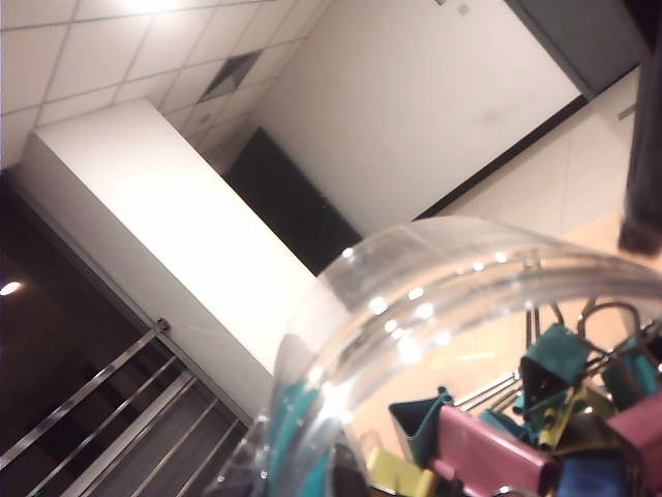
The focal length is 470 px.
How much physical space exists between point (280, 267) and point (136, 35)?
5.313ft

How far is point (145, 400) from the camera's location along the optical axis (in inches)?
116.12

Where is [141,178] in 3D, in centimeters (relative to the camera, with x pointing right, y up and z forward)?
(-113.5, 40.6, 269.6)

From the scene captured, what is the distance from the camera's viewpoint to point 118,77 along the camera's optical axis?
2466 millimetres

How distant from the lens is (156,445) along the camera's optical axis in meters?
2.899

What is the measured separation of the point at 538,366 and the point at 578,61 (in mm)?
4007

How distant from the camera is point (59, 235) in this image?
280.0 cm

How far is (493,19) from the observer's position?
11.351 ft

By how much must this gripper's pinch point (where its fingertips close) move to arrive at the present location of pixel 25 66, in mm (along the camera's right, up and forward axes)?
(-1282, 789, 1834)

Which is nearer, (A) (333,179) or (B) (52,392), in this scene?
(B) (52,392)

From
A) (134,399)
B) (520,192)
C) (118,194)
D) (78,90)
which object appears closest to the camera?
(78,90)

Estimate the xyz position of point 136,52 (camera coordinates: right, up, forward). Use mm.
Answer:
(-1035, 1002, 2398)

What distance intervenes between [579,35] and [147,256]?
329.2 centimetres

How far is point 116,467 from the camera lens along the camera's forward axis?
270.4 cm

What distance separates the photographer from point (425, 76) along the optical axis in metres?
3.780

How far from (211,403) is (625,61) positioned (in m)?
3.791

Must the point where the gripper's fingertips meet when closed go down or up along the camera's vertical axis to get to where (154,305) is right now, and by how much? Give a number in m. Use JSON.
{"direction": "down", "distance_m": 0.311}

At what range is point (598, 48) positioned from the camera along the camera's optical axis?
3384 mm

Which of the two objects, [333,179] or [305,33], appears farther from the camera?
[333,179]

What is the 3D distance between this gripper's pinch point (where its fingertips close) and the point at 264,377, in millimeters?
3007

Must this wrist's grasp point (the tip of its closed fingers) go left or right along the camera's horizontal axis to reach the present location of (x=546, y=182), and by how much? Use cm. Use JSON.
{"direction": "right", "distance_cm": 144.8}

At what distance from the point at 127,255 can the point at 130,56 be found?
107.2cm

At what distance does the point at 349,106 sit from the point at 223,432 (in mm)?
2777

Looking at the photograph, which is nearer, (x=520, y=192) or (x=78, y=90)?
(x=78, y=90)

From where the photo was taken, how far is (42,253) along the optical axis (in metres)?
2.893

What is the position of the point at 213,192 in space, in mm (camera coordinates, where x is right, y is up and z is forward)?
(-812, 371, 3025)

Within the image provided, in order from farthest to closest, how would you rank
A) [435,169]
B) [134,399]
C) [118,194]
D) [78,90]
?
[435,169]
[134,399]
[118,194]
[78,90]
